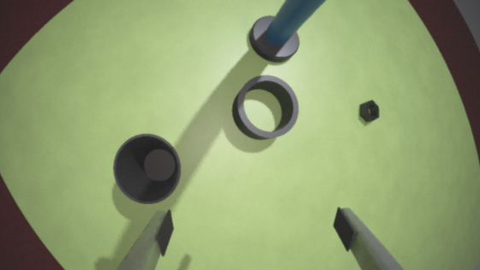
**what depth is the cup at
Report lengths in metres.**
Estimated at 0.334 m.

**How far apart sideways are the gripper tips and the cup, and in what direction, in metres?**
0.146 m left to line up with the cup.

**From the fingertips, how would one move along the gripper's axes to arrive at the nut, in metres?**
The move is 0.271 m right, 0.013 m up and 0.319 m forward.

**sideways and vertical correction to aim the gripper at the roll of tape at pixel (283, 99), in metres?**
The move is 0.066 m right and 0.027 m up.

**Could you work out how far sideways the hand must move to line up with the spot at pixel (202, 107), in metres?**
0.062 m left.

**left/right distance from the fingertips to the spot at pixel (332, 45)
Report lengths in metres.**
0.185 m right.

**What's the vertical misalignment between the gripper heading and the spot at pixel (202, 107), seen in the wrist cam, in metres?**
0.015 m up.

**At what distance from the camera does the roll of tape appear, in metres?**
It's roughly 0.355 m from the lens.

